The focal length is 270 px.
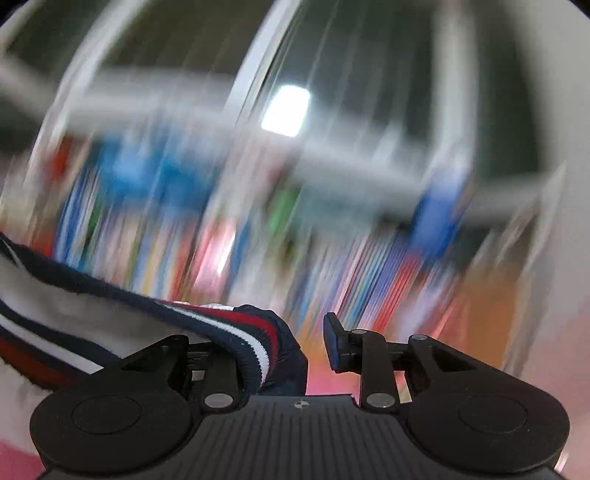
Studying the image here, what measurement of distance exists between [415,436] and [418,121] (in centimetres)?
110.6

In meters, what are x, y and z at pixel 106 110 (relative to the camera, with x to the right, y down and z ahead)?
(-0.629, -0.459, 0.640)

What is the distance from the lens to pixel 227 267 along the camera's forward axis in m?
0.591

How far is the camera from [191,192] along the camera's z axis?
576 millimetres

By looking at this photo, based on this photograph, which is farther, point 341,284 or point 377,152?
point 377,152

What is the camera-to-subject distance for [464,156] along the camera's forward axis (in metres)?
0.784

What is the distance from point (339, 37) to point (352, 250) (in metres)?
0.886

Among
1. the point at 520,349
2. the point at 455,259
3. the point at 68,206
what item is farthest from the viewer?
the point at 455,259

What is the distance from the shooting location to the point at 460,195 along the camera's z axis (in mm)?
592

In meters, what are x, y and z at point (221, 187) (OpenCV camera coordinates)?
(-0.190, -0.158, 0.637)

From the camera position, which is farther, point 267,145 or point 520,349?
point 267,145

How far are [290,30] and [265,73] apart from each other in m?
0.341

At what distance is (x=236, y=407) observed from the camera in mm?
54

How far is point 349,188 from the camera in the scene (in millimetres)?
774

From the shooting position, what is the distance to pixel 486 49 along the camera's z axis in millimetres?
716

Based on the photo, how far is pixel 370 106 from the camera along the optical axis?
88.0cm

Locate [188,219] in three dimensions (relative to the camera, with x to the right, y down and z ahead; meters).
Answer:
(-0.253, -0.075, 0.585)

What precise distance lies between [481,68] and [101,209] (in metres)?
1.390

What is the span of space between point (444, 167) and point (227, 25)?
949 millimetres

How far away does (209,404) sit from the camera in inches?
2.11

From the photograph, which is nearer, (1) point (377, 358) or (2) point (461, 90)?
(1) point (377, 358)

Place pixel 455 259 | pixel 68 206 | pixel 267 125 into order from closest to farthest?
pixel 68 206 < pixel 455 259 < pixel 267 125

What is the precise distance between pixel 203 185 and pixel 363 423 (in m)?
0.611
